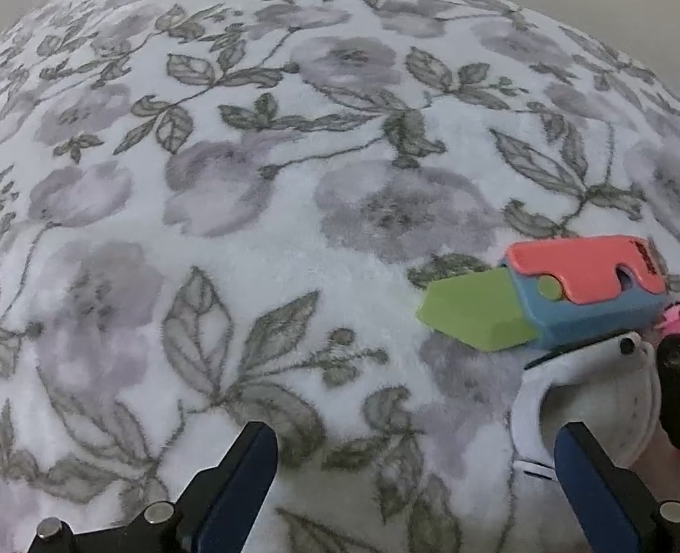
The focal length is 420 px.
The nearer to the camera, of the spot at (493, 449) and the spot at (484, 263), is the spot at (493, 449).
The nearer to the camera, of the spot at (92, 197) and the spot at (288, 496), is the spot at (288, 496).
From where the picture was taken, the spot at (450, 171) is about 7 in away.
